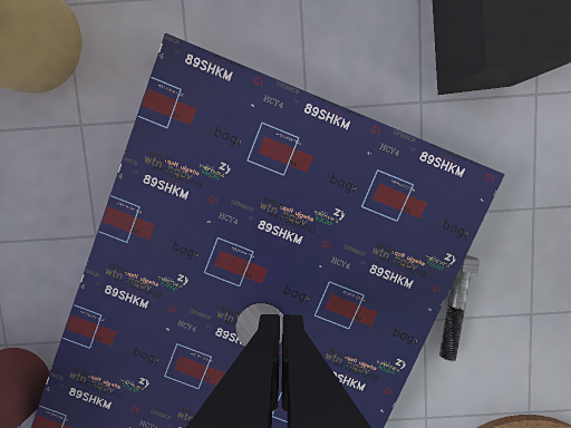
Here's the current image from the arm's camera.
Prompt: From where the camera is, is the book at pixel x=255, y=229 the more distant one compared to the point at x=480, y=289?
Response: No.

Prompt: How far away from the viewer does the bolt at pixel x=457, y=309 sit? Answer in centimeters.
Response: The camera is 15.7 cm from the bolt at pixel x=457, y=309.

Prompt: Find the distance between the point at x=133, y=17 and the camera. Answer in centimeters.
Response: The depth is 15.1 cm.

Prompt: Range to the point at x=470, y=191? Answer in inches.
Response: I'd say 5.4 in.

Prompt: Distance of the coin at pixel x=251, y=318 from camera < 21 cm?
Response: Yes.

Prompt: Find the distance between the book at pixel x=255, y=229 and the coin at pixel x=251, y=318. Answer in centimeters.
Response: ~4.0 cm

